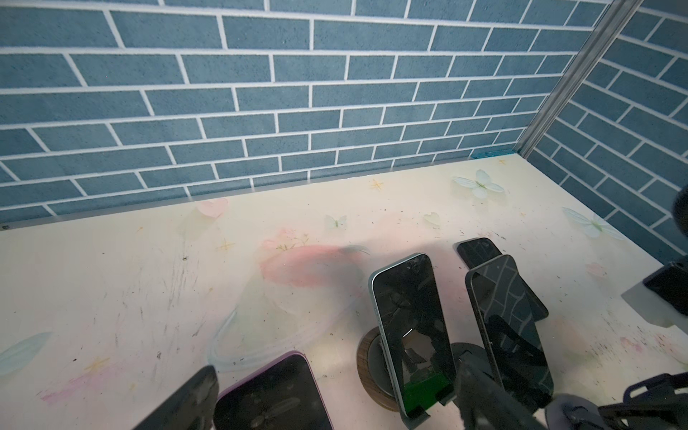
[request] distance camera the purple-edged phone at (271, 394)
[reply] 174 millimetres
[request] For this image, determine the depth of the surface at (259, 35).
[reply] 345 millimetres
[request] When you look at this photo, can you tell me which of the two, the surface at (426, 349) or the surface at (158, 154), is positioned farther away from the camera that took it?
[reply] the surface at (158, 154)
